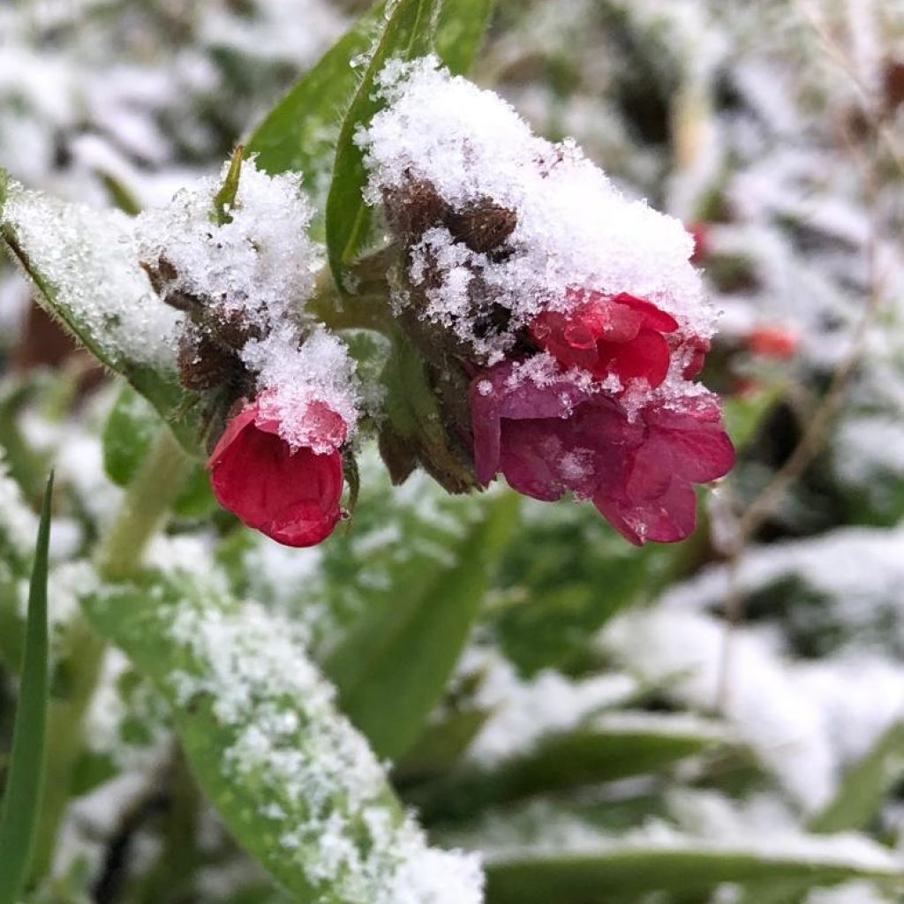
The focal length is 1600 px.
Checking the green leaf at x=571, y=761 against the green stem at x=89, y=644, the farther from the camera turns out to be the green leaf.
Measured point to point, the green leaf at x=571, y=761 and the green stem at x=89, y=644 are 7.2 centimetres apart.
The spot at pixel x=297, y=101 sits 15.0 centimetres from the camera.
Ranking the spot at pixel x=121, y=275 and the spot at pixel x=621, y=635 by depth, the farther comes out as the spot at pixel x=621, y=635.
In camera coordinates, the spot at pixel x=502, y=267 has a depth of 11.5 centimetres.
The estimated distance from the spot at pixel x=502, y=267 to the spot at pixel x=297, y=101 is 4.5 centimetres.
